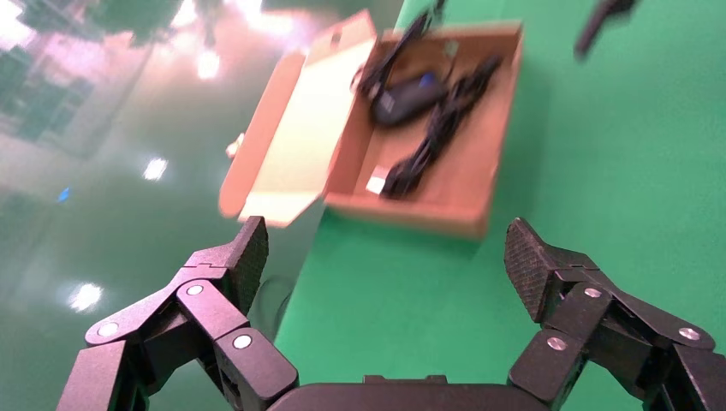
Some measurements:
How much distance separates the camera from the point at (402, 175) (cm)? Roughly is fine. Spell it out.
forty centimetres
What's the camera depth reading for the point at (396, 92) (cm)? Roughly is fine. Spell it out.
forty-four centimetres
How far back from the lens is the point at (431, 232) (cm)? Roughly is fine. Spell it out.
thirty-nine centimetres
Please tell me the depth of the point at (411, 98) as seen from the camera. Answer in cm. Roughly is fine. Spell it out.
forty-three centimetres
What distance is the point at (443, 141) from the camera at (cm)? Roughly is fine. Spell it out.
forty-one centimetres
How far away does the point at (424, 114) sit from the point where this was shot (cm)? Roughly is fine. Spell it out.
forty-four centimetres
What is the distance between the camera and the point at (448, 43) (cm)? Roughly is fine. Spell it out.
forty-three centimetres
